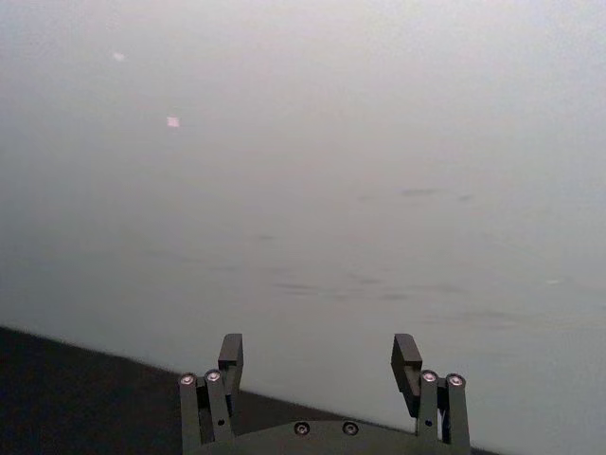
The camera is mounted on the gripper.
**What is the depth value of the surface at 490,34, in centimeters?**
34.0 cm

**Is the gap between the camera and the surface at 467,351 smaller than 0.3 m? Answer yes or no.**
no

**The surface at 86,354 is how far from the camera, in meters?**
0.586 m

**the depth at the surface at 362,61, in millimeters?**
383 mm

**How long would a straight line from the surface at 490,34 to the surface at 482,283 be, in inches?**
9.5 in

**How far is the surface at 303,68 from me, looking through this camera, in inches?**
15.9 in

